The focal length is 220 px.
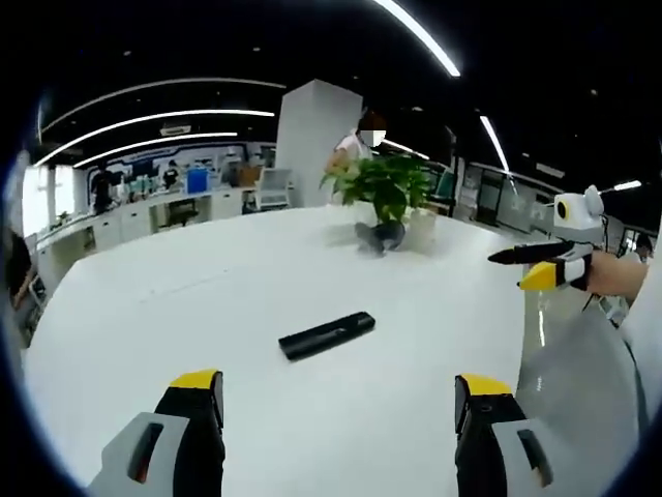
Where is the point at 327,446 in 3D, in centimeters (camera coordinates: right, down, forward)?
(-1.5, 17.9, 16.3)

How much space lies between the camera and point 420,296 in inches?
17.38

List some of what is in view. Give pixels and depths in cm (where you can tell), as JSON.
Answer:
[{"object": "bare white tabletop", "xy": [155, 331]}, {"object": "potted plant", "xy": [385, 197], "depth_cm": 66.9}, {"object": "slim black remote control", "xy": [328, 334], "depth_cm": 30.3}]

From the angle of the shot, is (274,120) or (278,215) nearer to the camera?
(278,215)

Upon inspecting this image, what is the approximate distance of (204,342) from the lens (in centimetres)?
26.7

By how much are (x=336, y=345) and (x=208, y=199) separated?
257.2 cm

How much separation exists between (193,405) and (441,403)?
0.262 meters

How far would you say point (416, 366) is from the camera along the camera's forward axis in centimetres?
27.1

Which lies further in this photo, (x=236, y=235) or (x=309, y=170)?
(x=309, y=170)

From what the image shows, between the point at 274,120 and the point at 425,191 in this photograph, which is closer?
the point at 425,191

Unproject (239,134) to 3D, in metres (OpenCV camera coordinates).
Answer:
(-2.381, -3.060, 3.973)

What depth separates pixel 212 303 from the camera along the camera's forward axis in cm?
35.2

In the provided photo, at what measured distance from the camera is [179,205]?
2.322m

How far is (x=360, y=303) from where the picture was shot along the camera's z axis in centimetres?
40.5

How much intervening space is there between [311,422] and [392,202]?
0.637 metres

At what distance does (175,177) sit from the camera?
10.978 ft

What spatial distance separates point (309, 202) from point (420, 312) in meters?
2.606

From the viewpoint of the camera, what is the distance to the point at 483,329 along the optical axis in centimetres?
34.2
